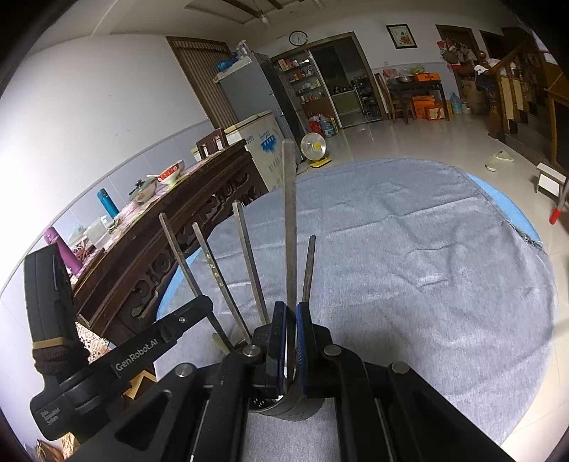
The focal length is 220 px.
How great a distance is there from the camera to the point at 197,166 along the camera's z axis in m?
0.790

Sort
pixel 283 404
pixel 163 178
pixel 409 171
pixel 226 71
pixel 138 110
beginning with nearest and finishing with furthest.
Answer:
pixel 283 404 < pixel 409 171 < pixel 163 178 < pixel 138 110 < pixel 226 71

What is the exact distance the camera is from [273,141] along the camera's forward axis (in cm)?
218.7

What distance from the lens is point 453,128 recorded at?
7.164 ft

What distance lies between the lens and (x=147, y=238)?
51.1 cm

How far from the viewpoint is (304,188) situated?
68.2 cm

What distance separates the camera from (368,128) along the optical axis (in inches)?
131.10

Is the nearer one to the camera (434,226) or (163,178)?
(434,226)

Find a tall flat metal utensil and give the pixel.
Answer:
[290,213]

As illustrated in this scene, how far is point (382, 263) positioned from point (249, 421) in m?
0.309

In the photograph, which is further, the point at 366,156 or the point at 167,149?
the point at 366,156

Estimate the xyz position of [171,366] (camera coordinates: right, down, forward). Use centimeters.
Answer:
(-22.4, 22.4, 33.0)

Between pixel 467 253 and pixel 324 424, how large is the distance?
12.69 inches

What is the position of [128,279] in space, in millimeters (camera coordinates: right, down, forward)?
(-407, 75, 443)

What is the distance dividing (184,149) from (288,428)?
2.269 m

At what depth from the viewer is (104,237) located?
1.518 feet

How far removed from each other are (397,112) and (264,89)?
265.7 centimetres

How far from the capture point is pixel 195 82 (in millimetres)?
1891
